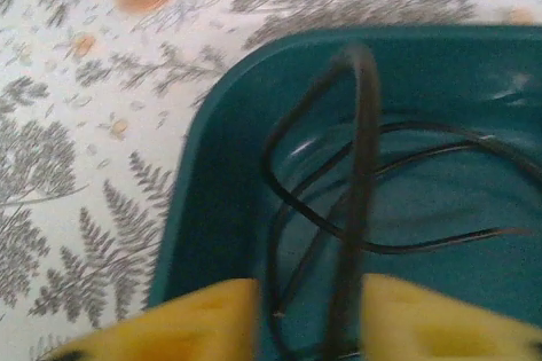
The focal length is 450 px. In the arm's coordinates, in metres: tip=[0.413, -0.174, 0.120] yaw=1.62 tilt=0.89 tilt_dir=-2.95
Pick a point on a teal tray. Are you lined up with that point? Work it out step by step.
Teal tray: pixel (204, 181)
Where the gripper would land, going straight down: (349, 318)
Offset right in the image ≈ -0.044 m
Offset up in the image ≈ 0.044 m
Image right, in the arm's axes = (cos(yaw), sin(yaw)) = (cos(1.62), sin(1.62)) = (-0.049, 0.999)
Image up, in the arm's axes = (-sin(yaw), cos(yaw)) = (-0.999, -0.049)
Move = offset right × image right + offset up × image up = -0.044 × (-0.049, 0.999) + 0.044 × (-0.999, -0.049) = (-0.042, -0.046) m
Goal = tip + move = (0.413, -0.174) + (-0.042, -0.046) = (0.371, -0.220) m
Distance to move = √((-0.042)² + (-0.046)²) = 0.062 m
Lined up (within 0.02 m)? 0.062 ≥ 0.02, so no
